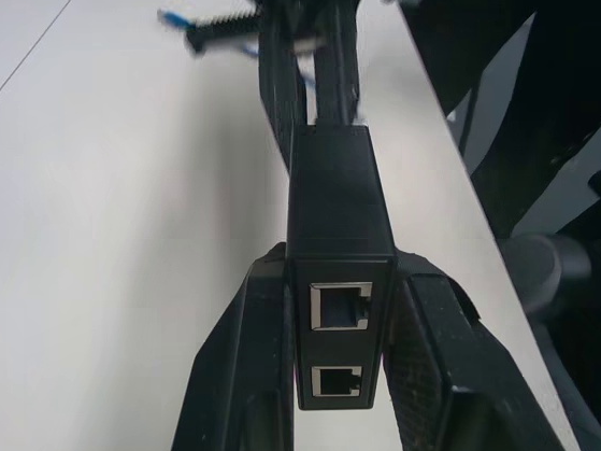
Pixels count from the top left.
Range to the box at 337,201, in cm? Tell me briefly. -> The box at 337,201 is at a depth of 8.7 centimetres.
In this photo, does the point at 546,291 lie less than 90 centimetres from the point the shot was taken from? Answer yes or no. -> yes
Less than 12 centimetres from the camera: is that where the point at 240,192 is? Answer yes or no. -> no
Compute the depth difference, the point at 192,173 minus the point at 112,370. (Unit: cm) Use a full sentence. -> The depth gap between the point at 112,370 and the farther point at 192,173 is 9.7 centimetres.
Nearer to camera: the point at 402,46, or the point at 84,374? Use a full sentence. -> Between the point at 402,46 and the point at 84,374, the one more in the foreground is the point at 84,374.
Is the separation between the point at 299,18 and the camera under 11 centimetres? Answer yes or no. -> no
